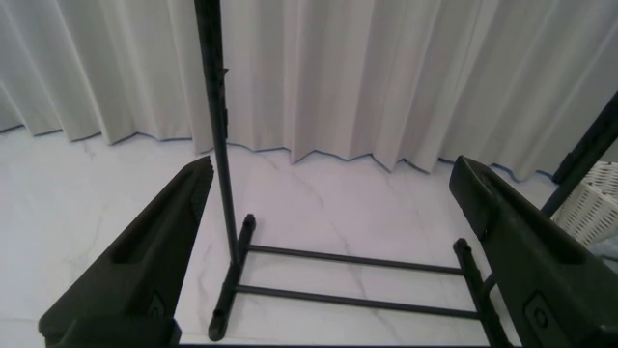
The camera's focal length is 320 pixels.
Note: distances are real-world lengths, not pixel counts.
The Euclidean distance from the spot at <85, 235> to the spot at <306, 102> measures 88.0 centimetres.
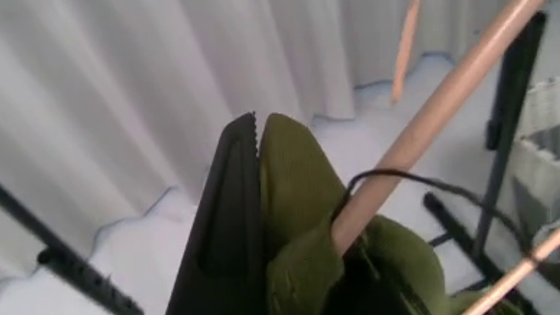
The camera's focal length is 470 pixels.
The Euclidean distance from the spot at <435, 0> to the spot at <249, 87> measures 64.0 centimetres.
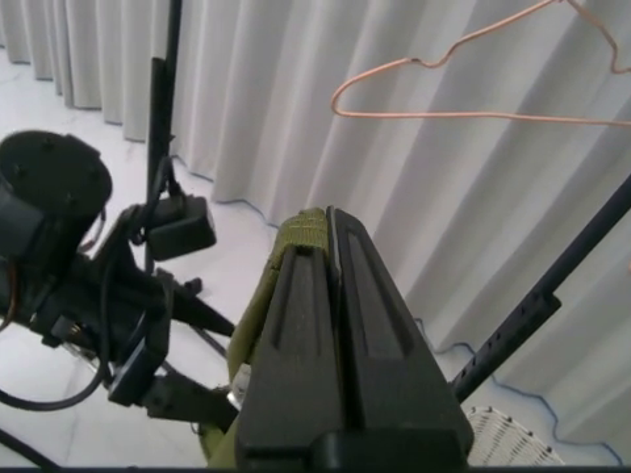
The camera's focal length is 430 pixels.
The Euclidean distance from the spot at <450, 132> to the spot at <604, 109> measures 34.0 centimetres.
